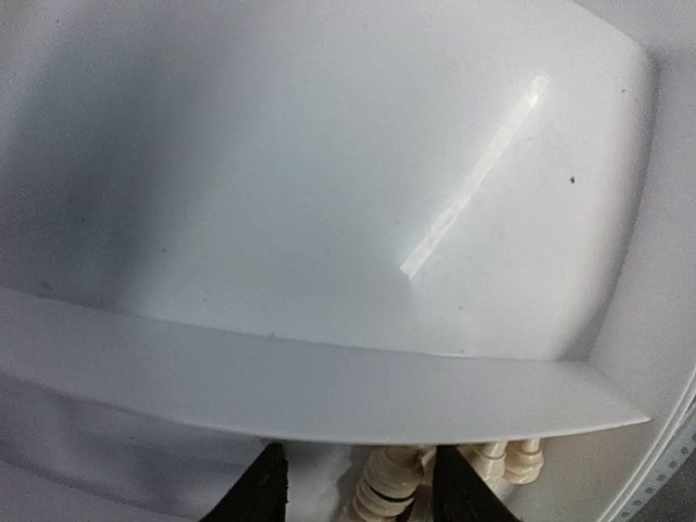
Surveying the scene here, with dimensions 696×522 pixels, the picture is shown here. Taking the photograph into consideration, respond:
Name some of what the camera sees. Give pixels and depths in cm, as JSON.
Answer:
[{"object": "tray", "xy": [326, 218], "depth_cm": 7.3}]

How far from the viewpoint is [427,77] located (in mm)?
66

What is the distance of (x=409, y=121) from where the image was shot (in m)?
0.069

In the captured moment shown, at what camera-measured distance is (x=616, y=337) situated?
8.8cm

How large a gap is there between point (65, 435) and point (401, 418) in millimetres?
104

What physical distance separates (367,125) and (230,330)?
52 millimetres

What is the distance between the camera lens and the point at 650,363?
7.4 centimetres

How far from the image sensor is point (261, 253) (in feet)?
0.241

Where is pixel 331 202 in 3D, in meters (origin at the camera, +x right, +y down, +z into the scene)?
(-0.005, -0.014, 0.072)

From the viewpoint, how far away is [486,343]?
0.088 m

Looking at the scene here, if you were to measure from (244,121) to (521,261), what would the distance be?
69 mm

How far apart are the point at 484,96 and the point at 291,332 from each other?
6.7cm

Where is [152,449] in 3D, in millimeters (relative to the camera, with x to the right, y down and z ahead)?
(-59, 51, 86)

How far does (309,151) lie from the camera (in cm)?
6.8

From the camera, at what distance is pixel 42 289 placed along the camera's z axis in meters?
0.068
